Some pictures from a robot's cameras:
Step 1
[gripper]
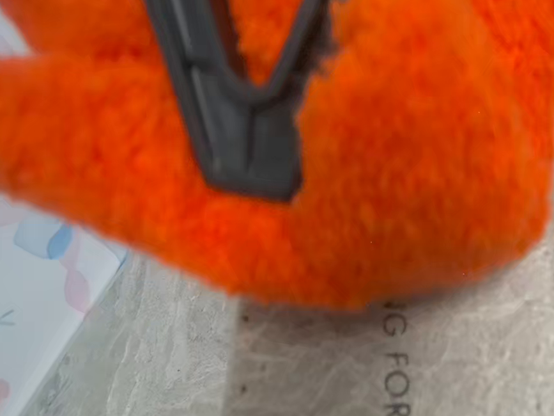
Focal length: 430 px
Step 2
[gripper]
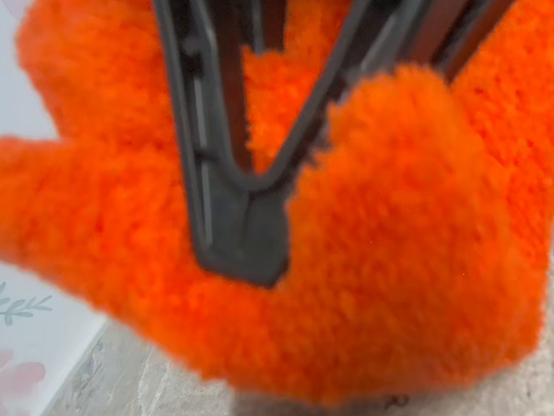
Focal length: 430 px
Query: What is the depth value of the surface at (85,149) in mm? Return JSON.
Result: {"value_mm": 77}
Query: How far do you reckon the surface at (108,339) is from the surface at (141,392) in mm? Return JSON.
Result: {"value_mm": 107}
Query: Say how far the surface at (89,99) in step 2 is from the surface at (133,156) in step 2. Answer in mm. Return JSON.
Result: {"value_mm": 10}
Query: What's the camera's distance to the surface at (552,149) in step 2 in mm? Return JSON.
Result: {"value_mm": 56}
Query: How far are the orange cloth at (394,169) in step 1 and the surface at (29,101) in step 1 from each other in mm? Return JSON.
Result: {"value_mm": 52}
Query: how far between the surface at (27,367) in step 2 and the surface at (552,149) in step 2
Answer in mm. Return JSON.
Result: {"value_mm": 612}
